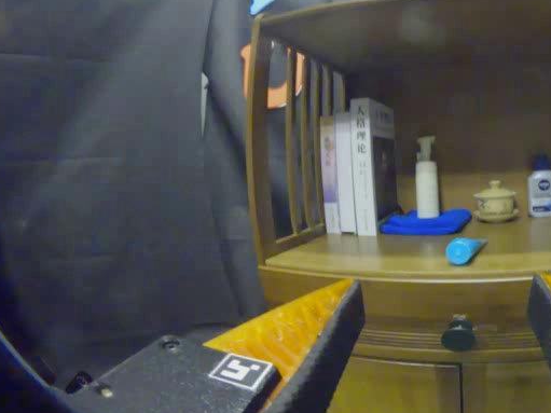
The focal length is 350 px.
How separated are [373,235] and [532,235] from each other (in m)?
0.267

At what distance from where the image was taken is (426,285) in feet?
1.174

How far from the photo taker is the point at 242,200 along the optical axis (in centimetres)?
132.5

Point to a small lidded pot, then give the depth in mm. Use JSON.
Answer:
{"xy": [495, 201], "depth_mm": 528}

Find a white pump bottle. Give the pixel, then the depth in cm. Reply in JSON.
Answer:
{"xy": [427, 178], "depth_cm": 62.7}

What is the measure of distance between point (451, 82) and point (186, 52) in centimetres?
109.2

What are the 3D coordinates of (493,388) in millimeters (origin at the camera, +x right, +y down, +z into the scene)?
(227, 289, 327)

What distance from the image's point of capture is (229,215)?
1.367 metres

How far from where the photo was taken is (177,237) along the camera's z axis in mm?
1301

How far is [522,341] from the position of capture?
0.981ft

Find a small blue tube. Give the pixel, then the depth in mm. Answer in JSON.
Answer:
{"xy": [464, 250], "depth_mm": 364}

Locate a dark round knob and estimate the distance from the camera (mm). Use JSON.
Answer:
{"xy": [458, 335], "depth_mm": 305}

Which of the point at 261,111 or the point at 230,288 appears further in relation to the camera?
the point at 230,288

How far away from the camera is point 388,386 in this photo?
1.340 ft

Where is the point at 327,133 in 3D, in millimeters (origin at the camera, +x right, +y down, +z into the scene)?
(92, -150, 609)

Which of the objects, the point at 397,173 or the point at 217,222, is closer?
the point at 397,173

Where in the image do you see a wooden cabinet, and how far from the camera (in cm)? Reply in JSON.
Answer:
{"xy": [394, 286], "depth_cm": 38.0}

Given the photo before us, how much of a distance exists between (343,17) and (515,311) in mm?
504

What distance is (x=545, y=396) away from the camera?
0.941 ft

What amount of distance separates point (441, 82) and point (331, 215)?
1.277ft

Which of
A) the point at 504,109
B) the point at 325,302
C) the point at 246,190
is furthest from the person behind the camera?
the point at 246,190

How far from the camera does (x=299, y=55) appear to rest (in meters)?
0.596

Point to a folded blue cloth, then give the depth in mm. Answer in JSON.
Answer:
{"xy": [417, 225], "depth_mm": 560}
